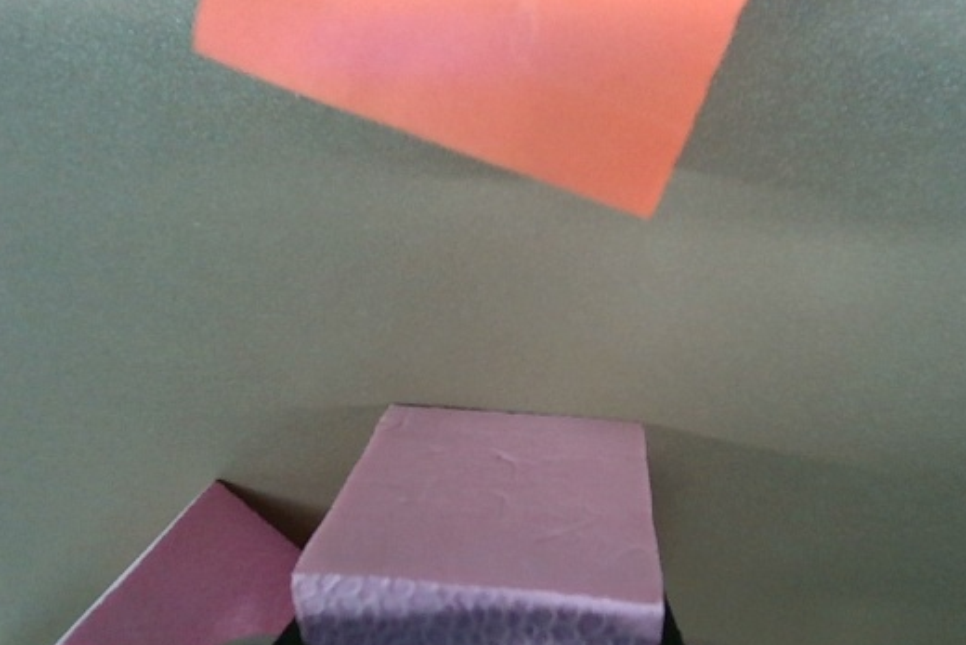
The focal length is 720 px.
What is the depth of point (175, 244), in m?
0.16
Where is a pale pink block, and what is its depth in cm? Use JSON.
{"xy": [495, 528], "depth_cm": 12.9}
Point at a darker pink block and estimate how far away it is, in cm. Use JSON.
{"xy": [182, 593], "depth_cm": 15.7}
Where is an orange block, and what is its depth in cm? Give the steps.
Location: (476, 38)
Edge pixels: (205, 56), (721, 56)
Apparent span = 721 - 205 = 516 px
Physical span ≈ 6.3 cm
Depth = focal length · physical span / apparent span = 720 · 6.3 / 516 = 8.8 cm
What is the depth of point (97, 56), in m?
0.15
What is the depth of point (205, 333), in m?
0.17
